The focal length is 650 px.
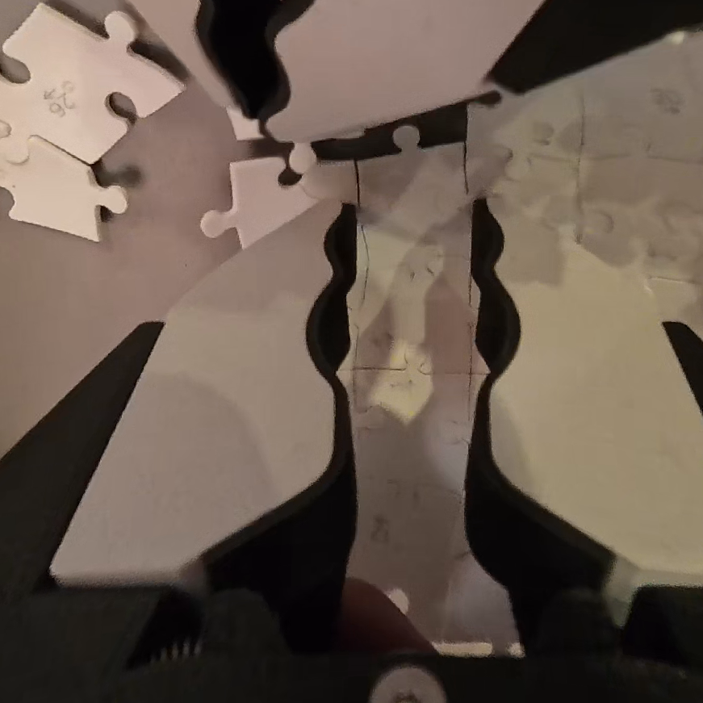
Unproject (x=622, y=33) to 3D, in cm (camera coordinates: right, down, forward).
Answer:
(2.1, -2.5, 4.6)

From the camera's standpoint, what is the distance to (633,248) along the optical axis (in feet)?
0.432

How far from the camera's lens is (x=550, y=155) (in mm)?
129

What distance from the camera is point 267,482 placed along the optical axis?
75mm

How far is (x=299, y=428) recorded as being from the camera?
8.0cm

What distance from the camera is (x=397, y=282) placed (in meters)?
0.153

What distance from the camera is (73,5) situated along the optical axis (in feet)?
0.375

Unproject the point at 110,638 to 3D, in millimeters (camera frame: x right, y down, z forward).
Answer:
(-20, 24, 64)

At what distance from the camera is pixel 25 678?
0.062 meters

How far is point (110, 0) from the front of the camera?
114mm

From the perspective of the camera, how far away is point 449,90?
64 millimetres
